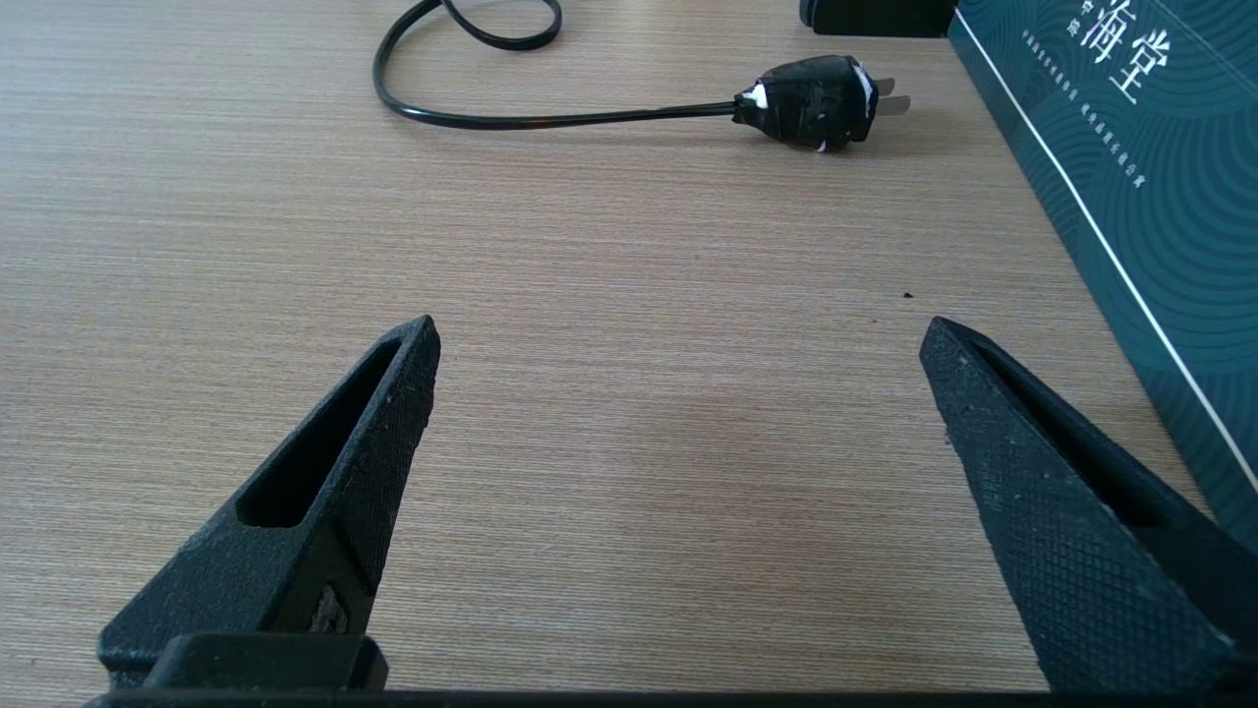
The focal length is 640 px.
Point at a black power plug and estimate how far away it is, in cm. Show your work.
Position in the image: (814, 99)
Opposite edges: (808, 58), (831, 150)
Apparent size = √((831 − 808)² + (150 − 58)²) = 95 px
True size ≈ 3.2 cm
Distance = focal length × true size ÷ apparent size = 640 × 3.2 ÷ 95 = 21.6 cm
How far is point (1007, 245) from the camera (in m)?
0.19
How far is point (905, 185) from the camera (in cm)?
21.0
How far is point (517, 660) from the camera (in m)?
0.12
